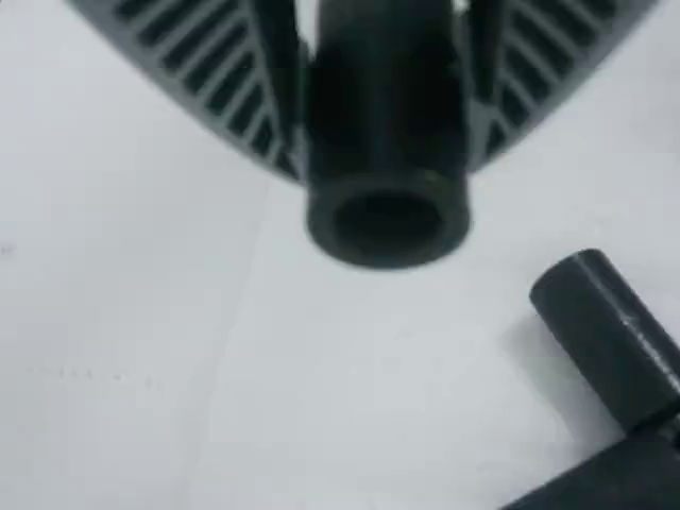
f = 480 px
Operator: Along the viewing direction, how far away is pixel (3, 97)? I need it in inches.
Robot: Roughly 7.6 in.
